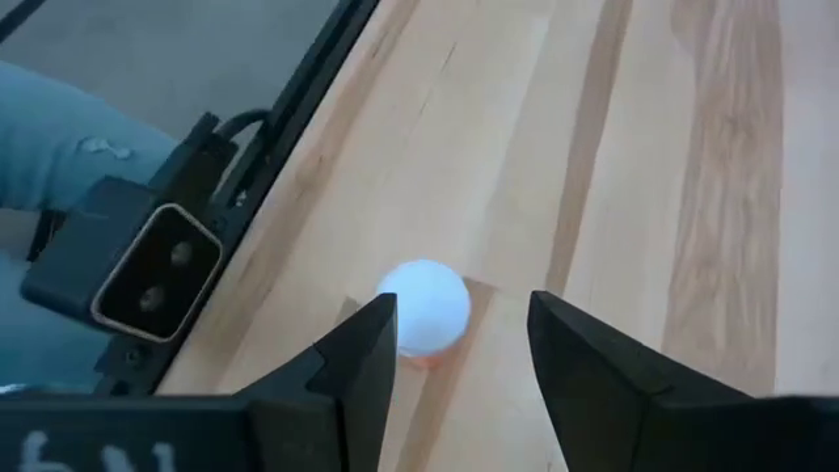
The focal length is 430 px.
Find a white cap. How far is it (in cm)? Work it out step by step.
Location: (426, 286)
Endpoints: (411, 263), (444, 350)
Size in pixels = √((444 - 411)² + (350 - 263)²) = 93 px
Real size ≈ 2.6 cm
Distance from the camera = focal length · real size / size in pixels = 430 · 2.6 / 93 = 12.0 cm
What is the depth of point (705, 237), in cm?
19.6
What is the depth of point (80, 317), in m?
0.126
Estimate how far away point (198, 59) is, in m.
1.255
